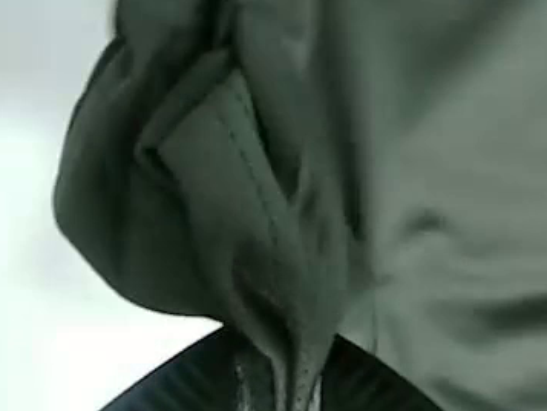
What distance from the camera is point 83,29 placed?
154mm

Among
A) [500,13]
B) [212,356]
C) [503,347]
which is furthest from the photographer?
[503,347]

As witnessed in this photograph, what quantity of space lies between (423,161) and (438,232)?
0.063 feet

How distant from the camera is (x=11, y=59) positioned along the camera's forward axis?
0.158 metres

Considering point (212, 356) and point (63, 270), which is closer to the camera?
point (212, 356)

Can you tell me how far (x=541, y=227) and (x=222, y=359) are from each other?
90 millimetres

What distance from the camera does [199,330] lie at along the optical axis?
0.603ft

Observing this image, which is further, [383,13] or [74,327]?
[74,327]

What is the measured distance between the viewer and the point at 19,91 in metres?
0.161

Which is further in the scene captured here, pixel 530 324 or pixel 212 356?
pixel 530 324

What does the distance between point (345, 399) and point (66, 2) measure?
102 mm

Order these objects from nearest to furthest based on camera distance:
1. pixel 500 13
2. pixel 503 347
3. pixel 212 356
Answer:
pixel 212 356 < pixel 500 13 < pixel 503 347

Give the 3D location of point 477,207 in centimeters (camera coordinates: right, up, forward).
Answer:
(4.9, -0.1, 16.4)

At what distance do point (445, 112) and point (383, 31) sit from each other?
23mm

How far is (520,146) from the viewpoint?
15.8 centimetres

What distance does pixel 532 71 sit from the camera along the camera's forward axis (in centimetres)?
15.0

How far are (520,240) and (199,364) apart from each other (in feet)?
0.296

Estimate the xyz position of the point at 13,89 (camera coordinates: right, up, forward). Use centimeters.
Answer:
(-5.8, 2.6, 16.1)

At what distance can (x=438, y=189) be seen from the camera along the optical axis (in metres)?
0.162

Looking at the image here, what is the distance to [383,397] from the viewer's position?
107 mm

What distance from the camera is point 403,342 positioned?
0.578ft

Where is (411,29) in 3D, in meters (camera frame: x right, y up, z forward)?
(0.029, 0.037, 0.147)
